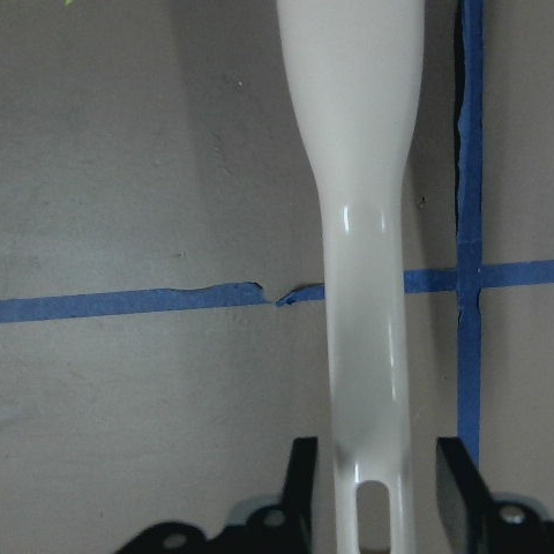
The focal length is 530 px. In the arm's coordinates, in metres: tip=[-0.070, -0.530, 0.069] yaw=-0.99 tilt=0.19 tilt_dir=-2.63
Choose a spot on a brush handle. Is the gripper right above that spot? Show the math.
Brush handle: at (352, 51)
Spot straight below the gripper: (379, 473)
Error right in the image ≈ -0.006 m
Error up in the image ≈ 0.118 m
Image right, in the arm's axes = (cos(yaw), sin(yaw)) = (cos(-0.99), sin(-0.99)) = (0.549, -0.836)
Image up, in the arm's axes = (-sin(yaw), cos(yaw)) = (0.836, 0.549)
Move = error right × image right + error up × image up = -0.006 × (0.549, -0.836) + 0.118 × (0.836, 0.549) = (0.095, 0.070) m
Goal = tip + move = (-0.070, -0.530) + (0.095, 0.070) = (0.025, -0.460) m
Distance to move = √(0.095² + 0.070²) = 0.118 m
Lined up (within 0.02 m)? 0.118 ≥ 0.02, so no
